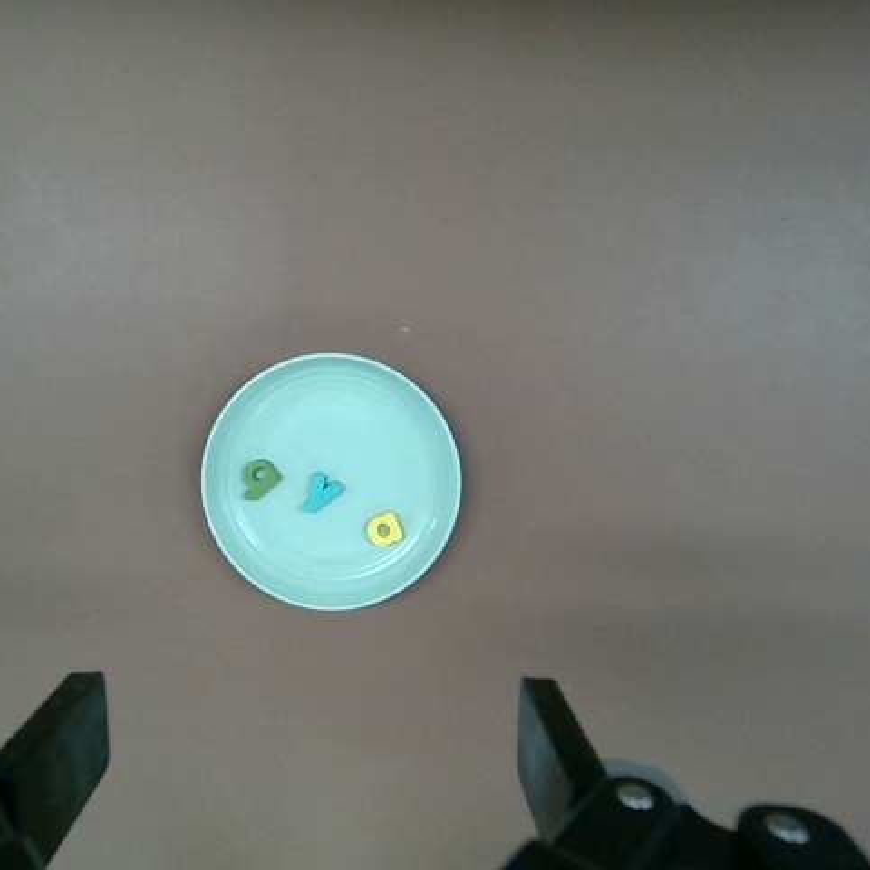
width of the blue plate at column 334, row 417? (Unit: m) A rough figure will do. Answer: About 0.20 meters.
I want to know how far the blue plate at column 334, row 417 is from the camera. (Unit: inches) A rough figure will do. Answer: About 22 inches.
